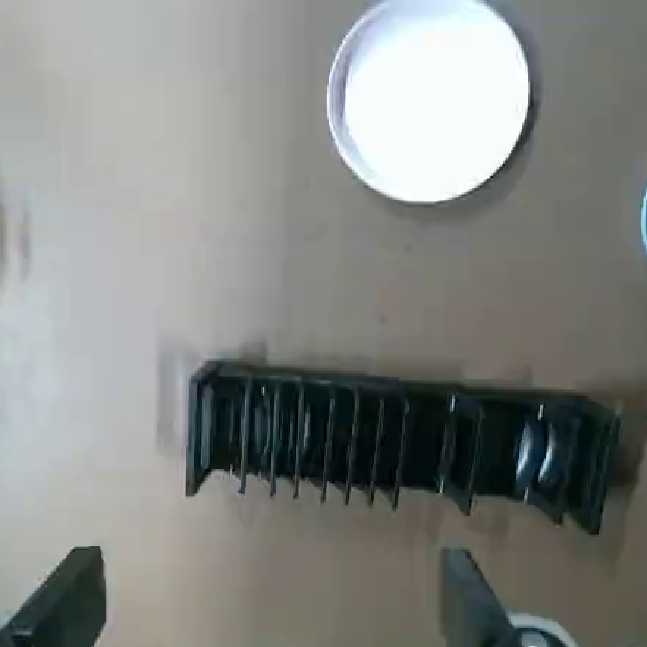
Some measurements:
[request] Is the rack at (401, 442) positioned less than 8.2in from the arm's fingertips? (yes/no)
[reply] no
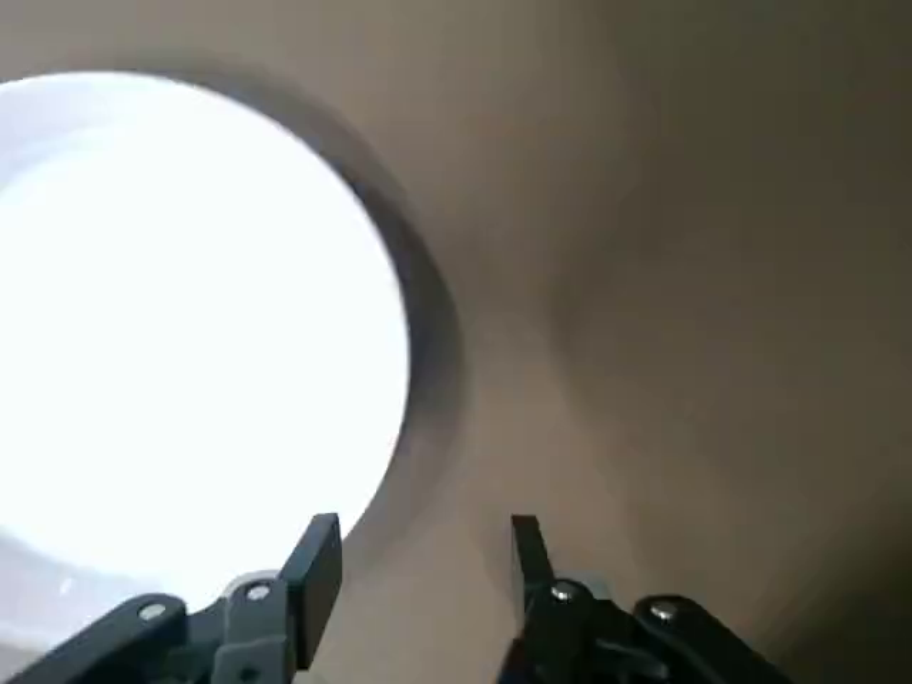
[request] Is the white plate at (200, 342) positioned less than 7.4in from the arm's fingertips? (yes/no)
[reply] yes
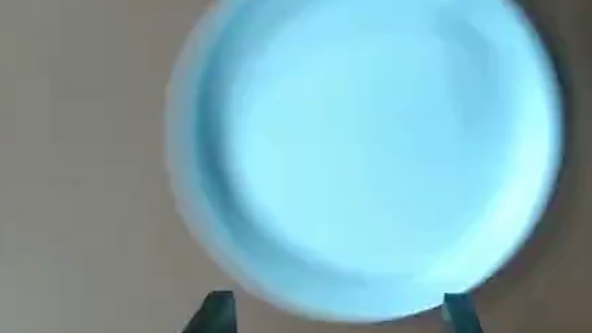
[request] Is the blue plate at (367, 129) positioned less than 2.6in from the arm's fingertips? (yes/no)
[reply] no
